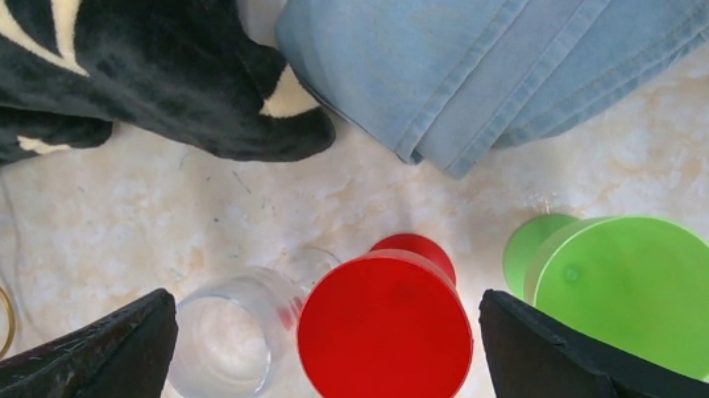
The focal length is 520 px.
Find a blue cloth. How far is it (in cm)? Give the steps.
Location: (459, 32)
Opposite edges: (280, 44), (699, 44)
Apparent span = 699 − 280 = 419 px
Actual span ≈ 28.5 cm
Depth = focal length × actual span / apparent span = 520 × 28.5 / 419 = 35.4 cm
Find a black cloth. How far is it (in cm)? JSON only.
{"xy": [73, 23], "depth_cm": 28.7}
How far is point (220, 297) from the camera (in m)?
0.25
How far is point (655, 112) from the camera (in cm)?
36.6
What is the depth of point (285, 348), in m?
0.26
